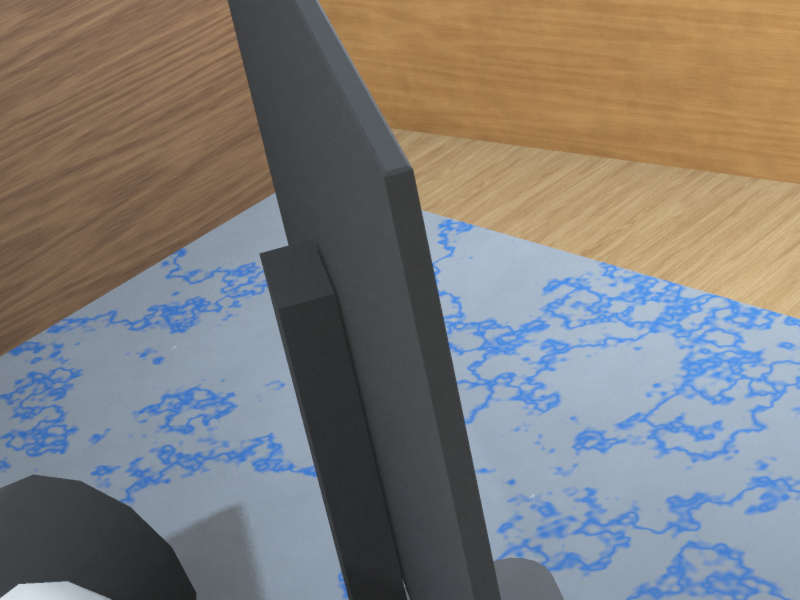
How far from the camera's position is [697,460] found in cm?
108.1

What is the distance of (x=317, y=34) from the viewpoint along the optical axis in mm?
561

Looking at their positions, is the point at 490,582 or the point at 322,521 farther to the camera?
the point at 322,521

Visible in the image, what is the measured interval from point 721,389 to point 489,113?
2149 mm

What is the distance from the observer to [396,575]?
83.8 cm

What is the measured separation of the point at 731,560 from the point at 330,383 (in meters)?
0.322

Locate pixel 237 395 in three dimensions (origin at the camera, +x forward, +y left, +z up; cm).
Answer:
(124.4, 11.3, -6.6)

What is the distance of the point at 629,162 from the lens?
10.204 ft

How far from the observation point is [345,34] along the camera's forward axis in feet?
11.041

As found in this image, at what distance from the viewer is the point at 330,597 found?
40.70 inches

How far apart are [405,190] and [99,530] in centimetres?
28.0

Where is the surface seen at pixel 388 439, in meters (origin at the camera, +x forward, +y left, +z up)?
(0.705, 0.005, -0.055)

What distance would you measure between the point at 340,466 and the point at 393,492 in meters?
0.050

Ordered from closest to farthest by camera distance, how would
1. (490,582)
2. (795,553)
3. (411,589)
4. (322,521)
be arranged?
1. (490,582)
2. (411,589)
3. (795,553)
4. (322,521)

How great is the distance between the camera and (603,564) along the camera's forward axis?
101.4 cm

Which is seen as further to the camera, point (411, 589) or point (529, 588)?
point (529, 588)

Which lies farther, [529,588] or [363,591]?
[529,588]

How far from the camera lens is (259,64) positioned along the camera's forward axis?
0.873 metres

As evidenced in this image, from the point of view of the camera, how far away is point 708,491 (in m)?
1.053

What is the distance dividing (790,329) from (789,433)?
0.118 metres

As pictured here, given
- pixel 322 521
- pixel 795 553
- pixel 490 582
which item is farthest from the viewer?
pixel 322 521

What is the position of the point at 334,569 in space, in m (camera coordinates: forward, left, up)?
(1.056, 0.039, -0.159)

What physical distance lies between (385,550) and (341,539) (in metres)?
0.023
